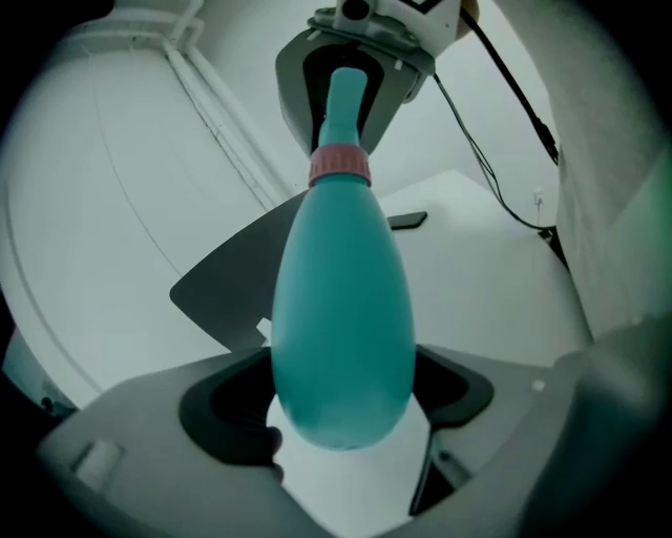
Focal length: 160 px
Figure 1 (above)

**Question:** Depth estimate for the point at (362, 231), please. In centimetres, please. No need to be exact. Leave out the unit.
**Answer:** 7

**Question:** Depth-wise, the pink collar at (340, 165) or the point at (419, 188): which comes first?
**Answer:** pink collar at (340, 165)

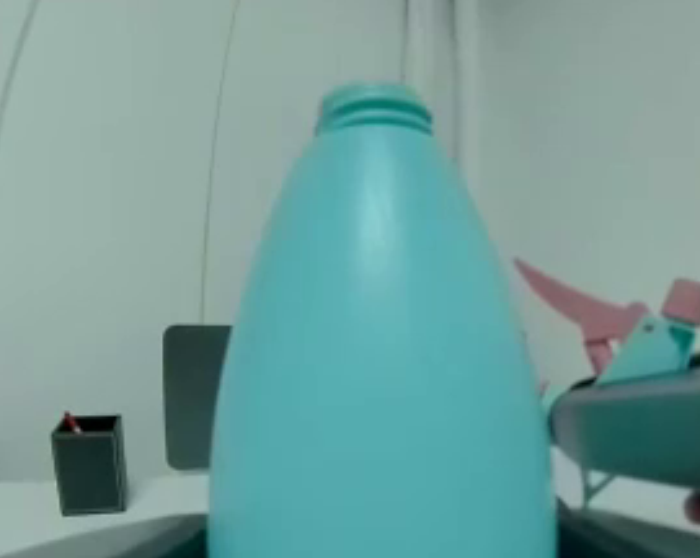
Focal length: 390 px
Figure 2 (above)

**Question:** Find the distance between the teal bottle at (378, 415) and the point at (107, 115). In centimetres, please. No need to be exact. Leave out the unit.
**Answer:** 91

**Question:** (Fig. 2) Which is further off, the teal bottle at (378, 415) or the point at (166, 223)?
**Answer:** point at (166, 223)

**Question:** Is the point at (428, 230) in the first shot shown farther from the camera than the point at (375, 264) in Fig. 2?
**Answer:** yes

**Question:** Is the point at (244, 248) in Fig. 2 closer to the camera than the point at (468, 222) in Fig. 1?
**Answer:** no

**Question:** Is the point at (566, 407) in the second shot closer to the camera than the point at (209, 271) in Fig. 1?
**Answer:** yes

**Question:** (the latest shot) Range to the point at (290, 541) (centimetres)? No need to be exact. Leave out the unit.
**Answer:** 5

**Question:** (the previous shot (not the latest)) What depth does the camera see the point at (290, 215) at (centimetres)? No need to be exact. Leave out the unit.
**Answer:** 50

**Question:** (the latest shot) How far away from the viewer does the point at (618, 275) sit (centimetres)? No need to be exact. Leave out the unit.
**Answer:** 80

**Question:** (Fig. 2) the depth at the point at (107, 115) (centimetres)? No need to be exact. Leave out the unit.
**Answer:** 72

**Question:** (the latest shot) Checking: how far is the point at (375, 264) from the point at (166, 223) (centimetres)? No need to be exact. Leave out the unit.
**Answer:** 83

